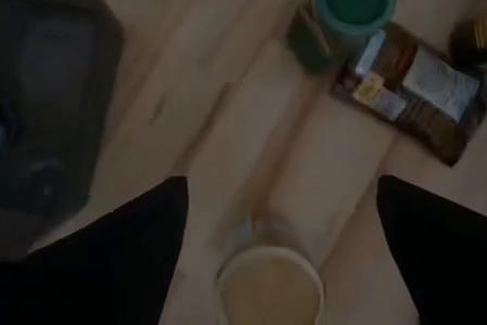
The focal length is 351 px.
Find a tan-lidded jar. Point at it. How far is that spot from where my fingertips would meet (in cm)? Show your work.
Where the fingertips would meet: pixel (286, 194), depth ≈ 11.0 cm
Tan-lidded jar: pixel (269, 284), depth ≈ 18.0 cm
Forward = object depth - fingertip depth = 18.0 - 11.0 = 7.0 cm
Right of the fingertips ≈ -0.2 cm
Down from the fingertips ≈ 5.9 cm
Total distance = sqrt(forward^2 + right^2 + down^2) = sqrt(7.0^2 + (-0.2)^2 + 5.9^2) = 9.2 cm
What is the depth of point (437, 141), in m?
0.29
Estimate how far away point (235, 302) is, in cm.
17.8
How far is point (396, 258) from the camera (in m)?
0.10
